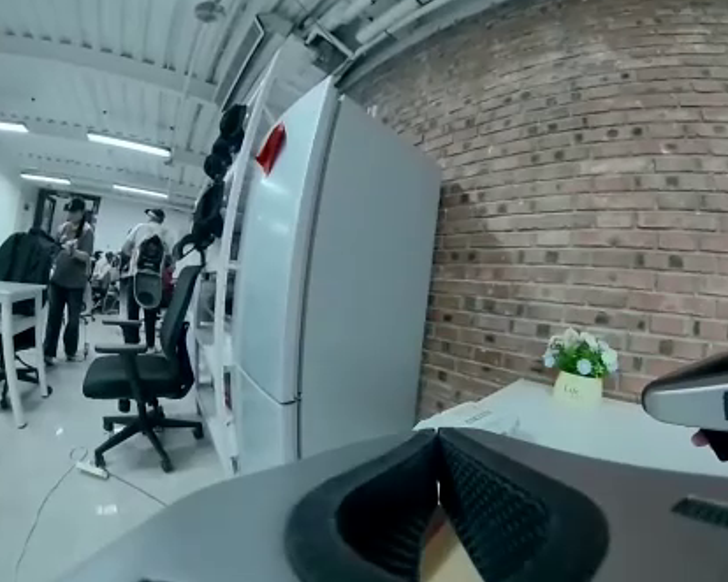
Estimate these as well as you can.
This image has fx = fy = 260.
**Distance of the point at x=475, y=296 from the lens? Use metres.**
approx. 0.876 m

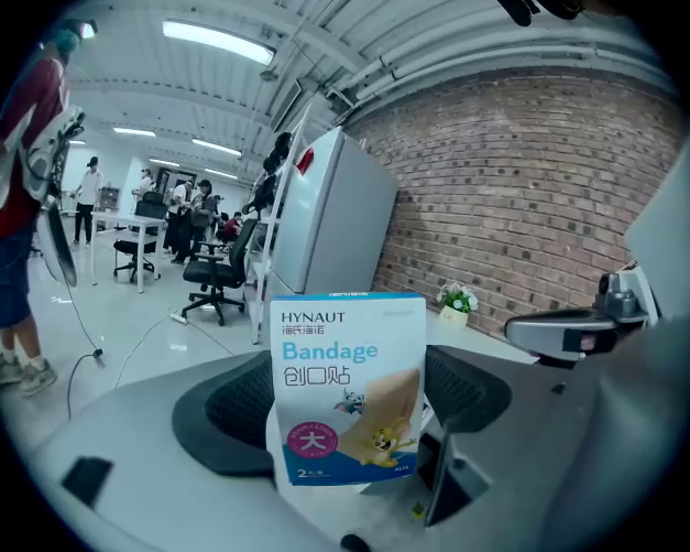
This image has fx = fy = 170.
**Distance of the box at x=349, y=355 from the lens? Use metres.**
approx. 0.074 m

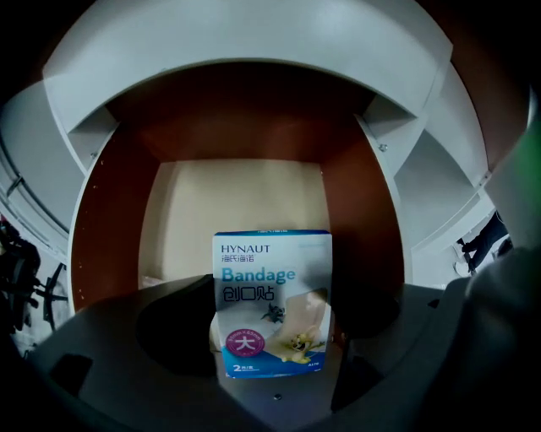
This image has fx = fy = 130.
**Distance of the small blue-and-white bandage box at x=272, y=304 from the lens? Use metres.**
approx. 0.092 m

